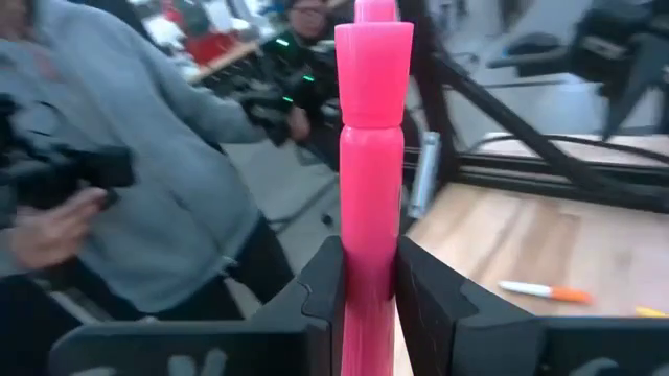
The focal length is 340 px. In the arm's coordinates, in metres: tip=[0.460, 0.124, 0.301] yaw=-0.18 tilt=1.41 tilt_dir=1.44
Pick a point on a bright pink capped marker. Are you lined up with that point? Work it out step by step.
Bright pink capped marker: pixel (370, 157)
Going straight down, the gripper lands at: (368, 247)
Offset right in the image ≈ 0.009 m
Offset up in the image ≈ -0.006 m, after correcting for the viewing angle (in raw pixels, the point is above the landing spot)
Image right, in the arm's axes = (cos(yaw), sin(yaw)) = (cos(-0.18), sin(-0.18)) = (0.984, -0.179)
Image up, in the arm's axes = (-sin(yaw), cos(yaw)) = (0.179, 0.984)
Move = offset right × image right + offset up × image up = 0.009 × (0.984, -0.179) + (-0.006) × (0.179, 0.984) = (0.008, -0.008) m
Goal = tip + move = (0.460, 0.124) + (0.008, -0.008) = (0.468, 0.116) m
Distance to move = √(0.008² + (-0.008)²) = 0.011 m
Lined up (within 0.02 m)? 0.011 < 0.02, so yes
